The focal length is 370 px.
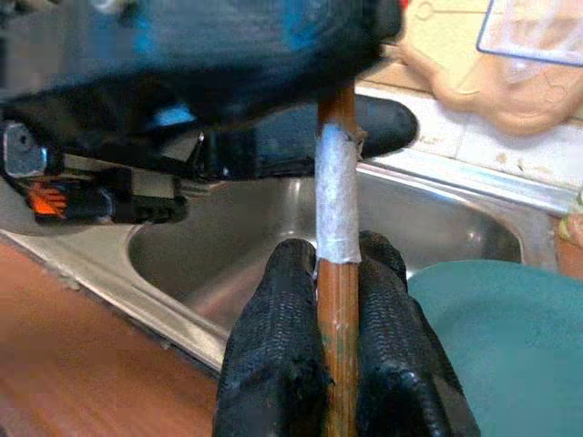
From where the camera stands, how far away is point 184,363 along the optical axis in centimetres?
21.9

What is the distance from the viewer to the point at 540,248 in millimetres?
384

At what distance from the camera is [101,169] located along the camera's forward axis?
97 millimetres

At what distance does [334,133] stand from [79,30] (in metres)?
0.047

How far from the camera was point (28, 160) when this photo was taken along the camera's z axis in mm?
81

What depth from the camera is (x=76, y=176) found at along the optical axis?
93 mm

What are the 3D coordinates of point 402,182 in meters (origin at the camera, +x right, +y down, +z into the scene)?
(0.158, -0.047, 0.517)

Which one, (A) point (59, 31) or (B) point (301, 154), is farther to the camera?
(B) point (301, 154)

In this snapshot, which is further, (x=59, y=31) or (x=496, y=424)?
(x=496, y=424)

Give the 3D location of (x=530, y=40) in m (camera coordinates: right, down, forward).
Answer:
(0.281, -0.206, 0.424)

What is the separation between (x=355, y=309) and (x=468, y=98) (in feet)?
1.728

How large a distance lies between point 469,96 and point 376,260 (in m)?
0.508

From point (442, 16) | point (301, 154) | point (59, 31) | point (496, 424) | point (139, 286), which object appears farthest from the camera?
point (442, 16)

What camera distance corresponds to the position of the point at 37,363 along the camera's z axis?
21.2 cm

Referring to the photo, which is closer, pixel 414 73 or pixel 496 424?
pixel 496 424

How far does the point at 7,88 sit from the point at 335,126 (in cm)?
6.5

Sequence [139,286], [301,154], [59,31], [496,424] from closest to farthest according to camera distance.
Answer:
[59,31]
[301,154]
[496,424]
[139,286]

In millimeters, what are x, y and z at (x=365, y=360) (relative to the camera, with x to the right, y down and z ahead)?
(12, 24, 60)

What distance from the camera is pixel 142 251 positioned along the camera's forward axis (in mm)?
355

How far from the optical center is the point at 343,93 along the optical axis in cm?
6.9

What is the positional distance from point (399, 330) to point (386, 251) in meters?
0.029

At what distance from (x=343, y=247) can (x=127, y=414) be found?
182mm

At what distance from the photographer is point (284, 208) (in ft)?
1.870
